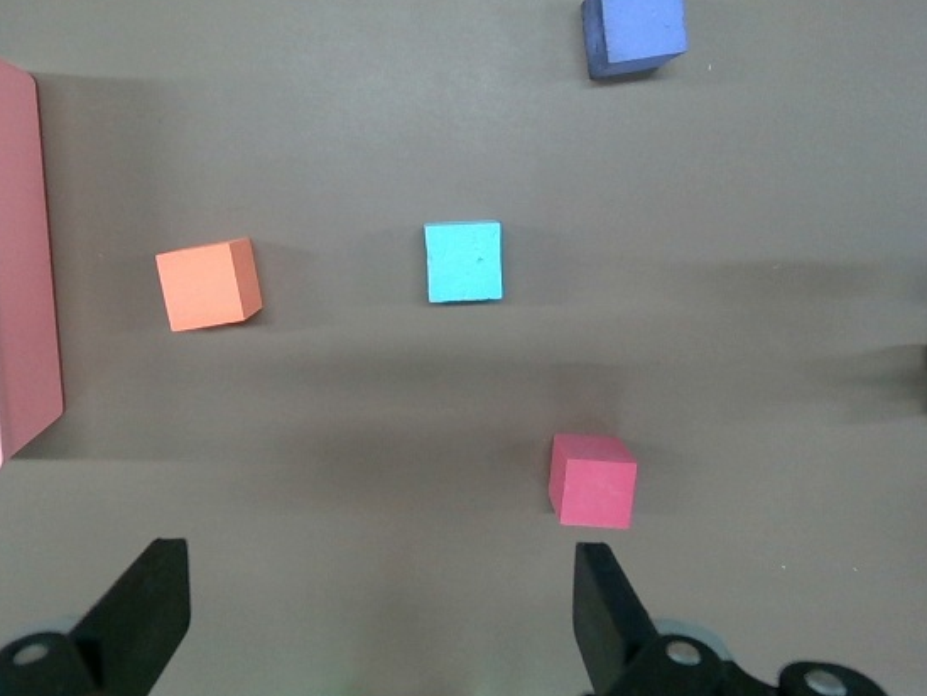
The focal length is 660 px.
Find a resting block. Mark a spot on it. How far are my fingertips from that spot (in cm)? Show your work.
Where the fingertips would meet: at (384, 557), depth ≈ 16.4 cm
Resting block: at (632, 16), depth ≈ 47.3 cm
Forward = object depth - fingertip depth = 47.3 - 16.4 = 30.9 cm
Right of the fingertips ≈ 16.1 cm
Down from the fingertips ≈ -27.6 cm
Total distance = sqrt(forward^2 + right^2 + down^2) = sqrt(30.9^2 + 16.1^2 + (-27.6)^2) = 44.4 cm
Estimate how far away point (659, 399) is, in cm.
58.4
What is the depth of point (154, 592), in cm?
13.0
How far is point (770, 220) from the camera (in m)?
0.556
